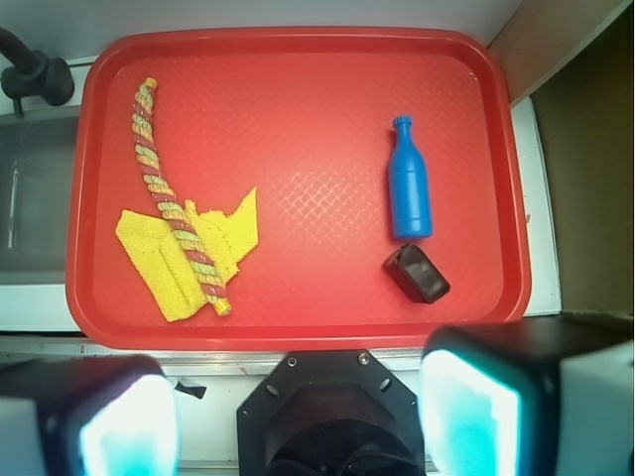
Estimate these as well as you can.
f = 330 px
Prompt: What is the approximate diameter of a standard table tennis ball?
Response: A standard table tennis ball is approximately 40 millimetres in diameter.

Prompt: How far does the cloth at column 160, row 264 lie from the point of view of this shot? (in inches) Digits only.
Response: 11.1

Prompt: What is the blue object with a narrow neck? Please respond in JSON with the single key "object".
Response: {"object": "bottle"}

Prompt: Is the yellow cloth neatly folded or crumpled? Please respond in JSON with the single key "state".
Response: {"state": "crumpled"}

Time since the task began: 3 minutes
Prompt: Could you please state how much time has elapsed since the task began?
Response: 3 minutes have elapsed since the task began.

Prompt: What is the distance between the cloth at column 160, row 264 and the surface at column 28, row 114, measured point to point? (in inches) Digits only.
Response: 9.2

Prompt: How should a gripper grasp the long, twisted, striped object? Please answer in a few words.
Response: Grip gently across its middle.

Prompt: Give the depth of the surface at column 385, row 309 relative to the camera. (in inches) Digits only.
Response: 11.4

